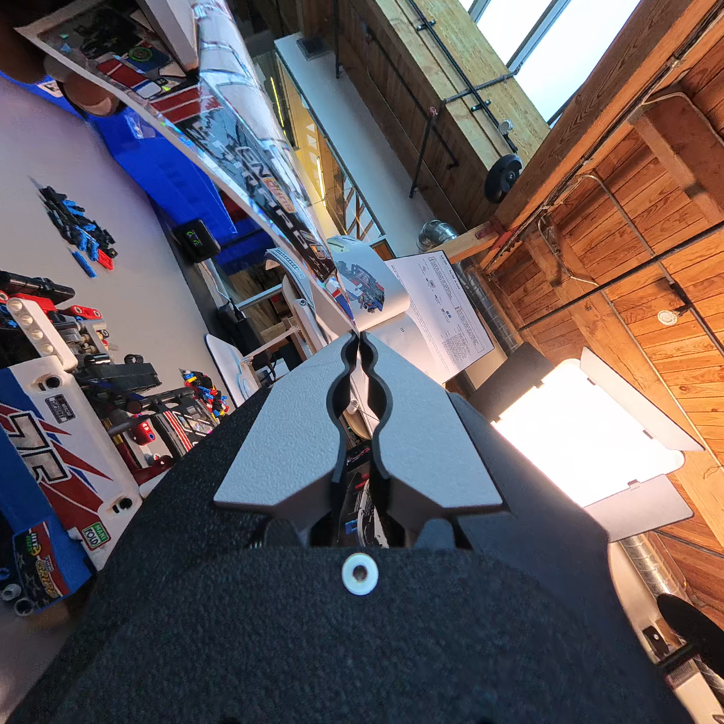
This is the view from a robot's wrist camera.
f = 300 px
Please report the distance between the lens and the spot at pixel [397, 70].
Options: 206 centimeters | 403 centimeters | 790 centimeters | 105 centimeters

403 centimeters

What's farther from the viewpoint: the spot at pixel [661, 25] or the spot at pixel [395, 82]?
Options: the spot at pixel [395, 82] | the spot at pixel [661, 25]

the spot at pixel [395, 82]

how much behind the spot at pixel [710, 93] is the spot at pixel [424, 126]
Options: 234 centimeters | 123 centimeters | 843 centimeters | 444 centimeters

234 centimeters

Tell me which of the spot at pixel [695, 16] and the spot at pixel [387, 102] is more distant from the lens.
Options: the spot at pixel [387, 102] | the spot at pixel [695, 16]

the spot at pixel [387, 102]

